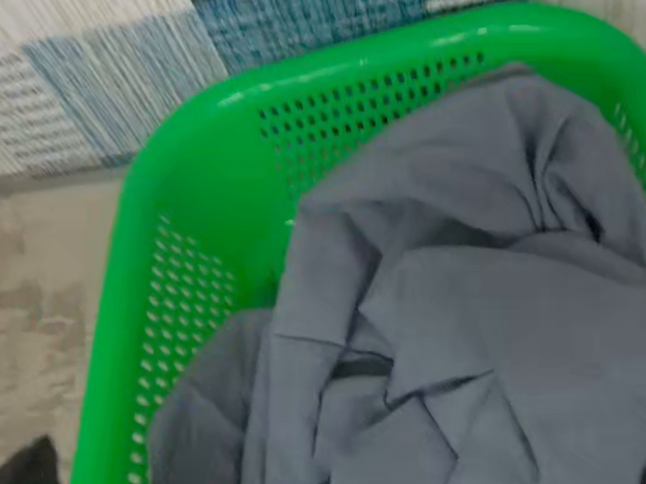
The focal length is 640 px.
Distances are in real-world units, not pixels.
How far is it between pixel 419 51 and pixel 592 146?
4.15 inches

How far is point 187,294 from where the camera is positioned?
0.346 m

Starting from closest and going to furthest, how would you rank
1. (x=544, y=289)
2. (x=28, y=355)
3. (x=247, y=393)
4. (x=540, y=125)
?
1. (x=544, y=289)
2. (x=540, y=125)
3. (x=247, y=393)
4. (x=28, y=355)

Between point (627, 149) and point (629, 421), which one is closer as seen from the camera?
point (629, 421)

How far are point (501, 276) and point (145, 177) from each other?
0.611 ft

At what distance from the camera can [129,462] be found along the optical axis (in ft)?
0.924

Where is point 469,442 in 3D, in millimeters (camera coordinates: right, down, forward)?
(59, 72, 266)

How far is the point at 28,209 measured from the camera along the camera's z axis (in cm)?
48.9

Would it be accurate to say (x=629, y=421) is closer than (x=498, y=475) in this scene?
Yes

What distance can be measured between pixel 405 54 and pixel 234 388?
0.601ft

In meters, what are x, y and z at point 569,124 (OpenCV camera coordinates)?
(0.106, -0.048, 0.266)

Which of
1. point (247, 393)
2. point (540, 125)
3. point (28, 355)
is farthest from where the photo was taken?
point (28, 355)

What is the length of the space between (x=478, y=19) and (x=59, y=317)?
1.038 feet

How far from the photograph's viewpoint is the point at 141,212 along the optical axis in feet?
1.075

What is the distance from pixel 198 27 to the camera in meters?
0.399

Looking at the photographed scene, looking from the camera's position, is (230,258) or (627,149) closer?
(627,149)

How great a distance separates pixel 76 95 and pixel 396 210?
268mm

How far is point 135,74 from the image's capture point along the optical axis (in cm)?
43.5

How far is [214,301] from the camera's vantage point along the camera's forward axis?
0.367 meters

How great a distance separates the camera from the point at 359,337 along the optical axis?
334 mm

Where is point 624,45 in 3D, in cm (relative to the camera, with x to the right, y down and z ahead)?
(14.2, -8.7, 28.4)

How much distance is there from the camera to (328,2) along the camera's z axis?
0.376 m

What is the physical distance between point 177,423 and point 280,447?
52 millimetres
